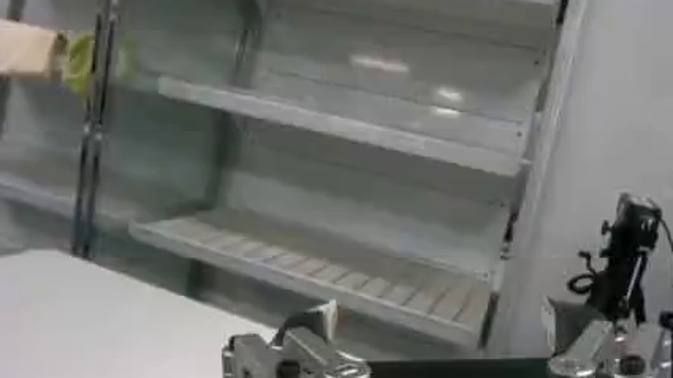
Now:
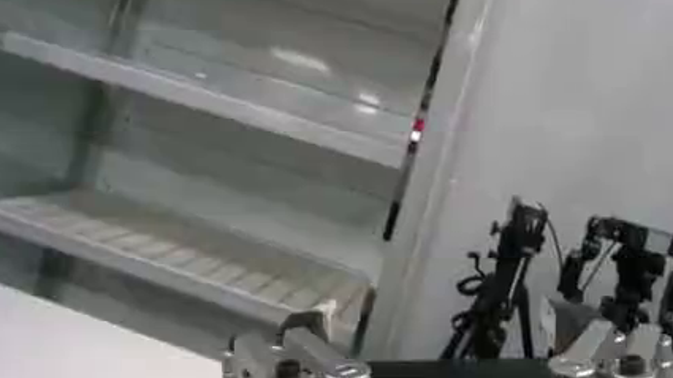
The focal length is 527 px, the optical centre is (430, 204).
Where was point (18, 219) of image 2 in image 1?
[176, 238]
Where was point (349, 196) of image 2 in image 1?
[456, 202]
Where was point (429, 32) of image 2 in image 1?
[526, 38]
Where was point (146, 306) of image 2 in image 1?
[278, 310]
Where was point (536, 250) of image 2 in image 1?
[650, 248]
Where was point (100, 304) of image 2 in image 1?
[238, 309]
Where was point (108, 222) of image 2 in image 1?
[245, 237]
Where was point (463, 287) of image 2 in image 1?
[573, 285]
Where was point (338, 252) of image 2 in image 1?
[448, 255]
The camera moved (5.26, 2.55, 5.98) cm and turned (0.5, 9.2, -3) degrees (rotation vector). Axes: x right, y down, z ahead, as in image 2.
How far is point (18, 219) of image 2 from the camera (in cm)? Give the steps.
Same point in image 1: (176, 238)
Lens distortion: too large to triangulate
Depth by eye ≈ 110.8 cm
